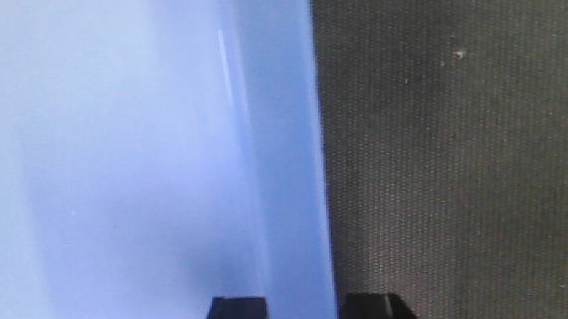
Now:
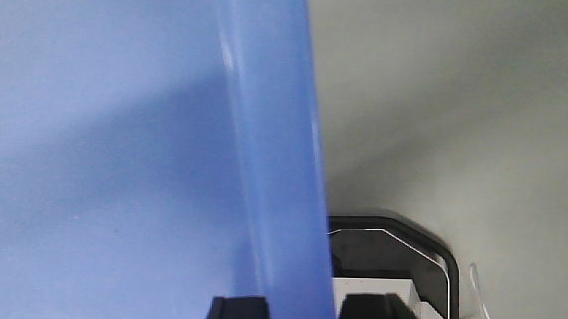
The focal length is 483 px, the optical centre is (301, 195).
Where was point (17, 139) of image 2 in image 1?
[11, 129]
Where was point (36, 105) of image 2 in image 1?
[30, 94]
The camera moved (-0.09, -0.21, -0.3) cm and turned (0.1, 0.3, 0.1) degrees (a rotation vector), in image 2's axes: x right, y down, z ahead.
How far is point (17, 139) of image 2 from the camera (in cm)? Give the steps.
In image 1: (11, 129)
Lens distortion: small
With the camera's turn undone = (11, 129) rotated by (-0.1, -0.3, -0.1) degrees = (8, 130)
Shift in x = 8 - 17 = -9 px, too small to triangulate
Depth by eye ~ 14.2 cm
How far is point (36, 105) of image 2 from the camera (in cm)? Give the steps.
In image 1: (30, 94)
Lens distortion: small
With the camera's turn undone = (30, 94) rotated by (-0.1, -0.3, -0.1) degrees = (27, 95)
Shift in y = 95 - 105 = -10 px
Pixels from centre = 95 - 195 = -100 px
Depth = (focal length * move down - pixels from centre * move ahead) / shift = (483 * (-0.21) - (-100) * (-0.3)) / (-10) = (-101.43 - 30) / (-10) = -131.43 / (-10) = 13.1 cm
